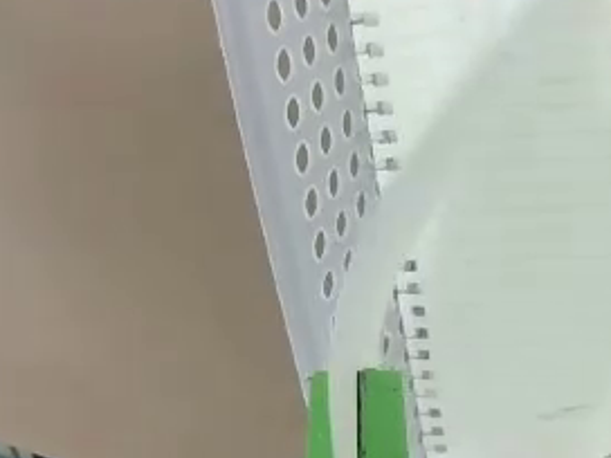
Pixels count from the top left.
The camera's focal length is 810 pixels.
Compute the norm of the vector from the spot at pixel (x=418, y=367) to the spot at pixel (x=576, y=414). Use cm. I'd say 5.3 centimeters.
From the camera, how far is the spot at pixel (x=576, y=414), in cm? Maybe 24.6 centimeters.
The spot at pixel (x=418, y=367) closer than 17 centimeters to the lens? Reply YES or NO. NO.
